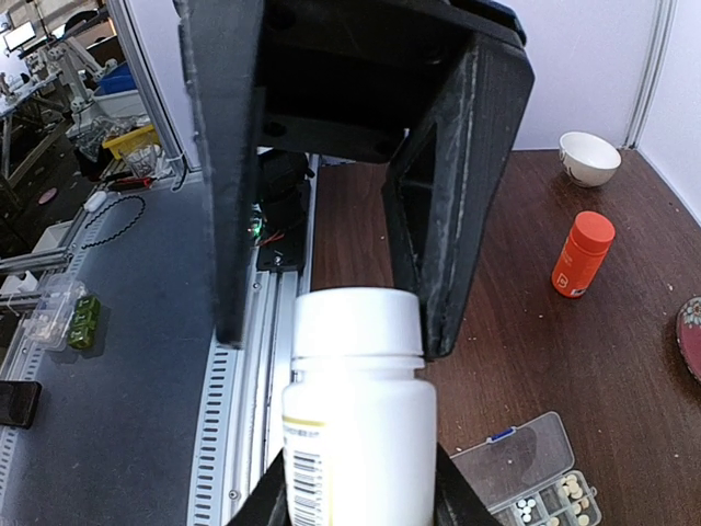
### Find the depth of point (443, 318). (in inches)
3.0 inches

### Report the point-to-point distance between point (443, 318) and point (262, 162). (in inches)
17.0 inches

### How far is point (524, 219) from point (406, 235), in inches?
19.5 inches

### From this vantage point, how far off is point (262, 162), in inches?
18.1 inches

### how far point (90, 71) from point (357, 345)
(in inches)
53.4 inches

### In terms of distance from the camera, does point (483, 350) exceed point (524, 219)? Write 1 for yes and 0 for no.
0

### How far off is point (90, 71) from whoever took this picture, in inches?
35.1 inches

